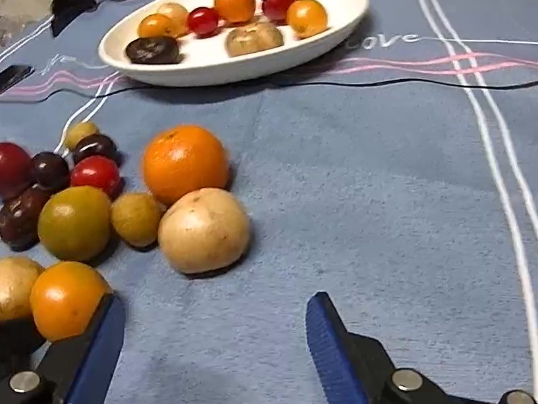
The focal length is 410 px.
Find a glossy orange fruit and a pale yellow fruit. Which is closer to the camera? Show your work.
Glossy orange fruit: pixel (234, 5), depth ≈ 36.3 cm
Pale yellow fruit: pixel (205, 231), depth ≈ 17.0 cm
Depths: 17.0 < 36.3
Closer: pale yellow fruit
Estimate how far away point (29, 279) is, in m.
0.176
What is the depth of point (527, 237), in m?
0.143
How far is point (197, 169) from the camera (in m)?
0.198
